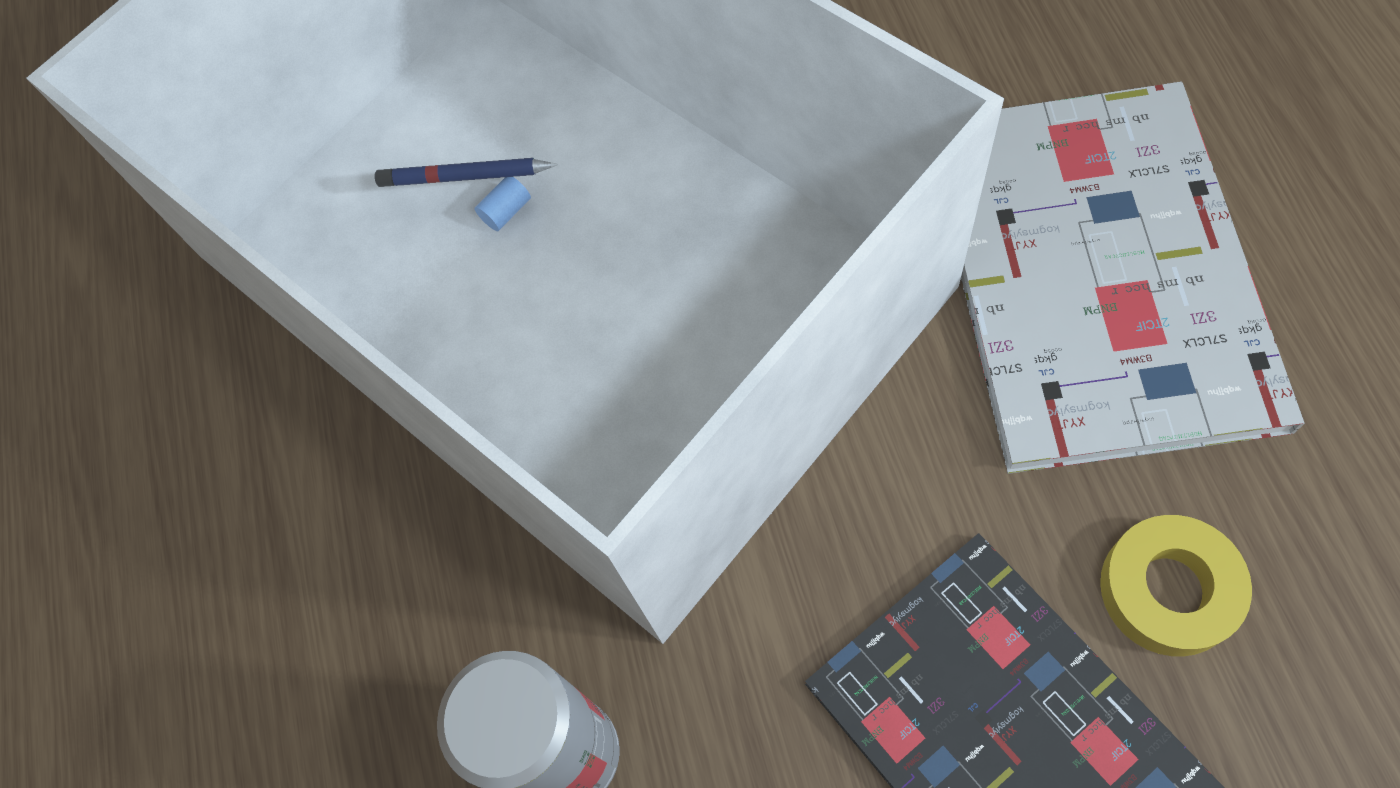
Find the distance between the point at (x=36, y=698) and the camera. about 0.604m
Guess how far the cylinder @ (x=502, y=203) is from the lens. about 0.676m
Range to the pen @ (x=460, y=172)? about 0.675m
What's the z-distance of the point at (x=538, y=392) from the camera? about 0.645m
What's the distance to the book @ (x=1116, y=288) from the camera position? about 0.623m
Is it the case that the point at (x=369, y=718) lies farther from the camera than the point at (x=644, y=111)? no
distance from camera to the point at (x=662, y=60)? about 0.670m
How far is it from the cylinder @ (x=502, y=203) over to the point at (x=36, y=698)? about 0.367m
